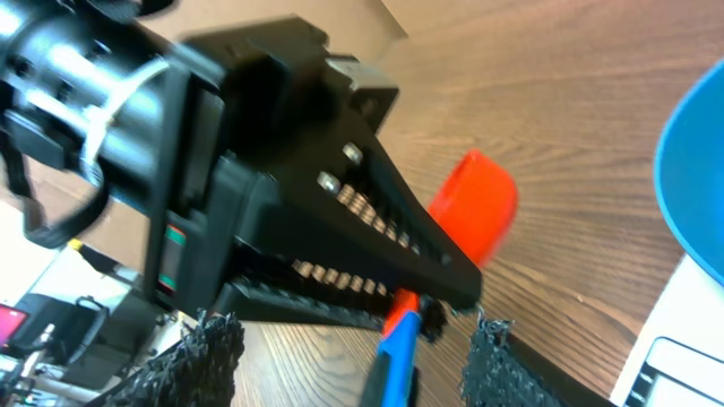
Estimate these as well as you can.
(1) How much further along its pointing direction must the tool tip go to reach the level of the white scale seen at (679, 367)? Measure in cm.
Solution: 6.0 centimetres
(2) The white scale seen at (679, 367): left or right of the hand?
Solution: Right
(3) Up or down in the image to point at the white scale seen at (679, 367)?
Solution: Down
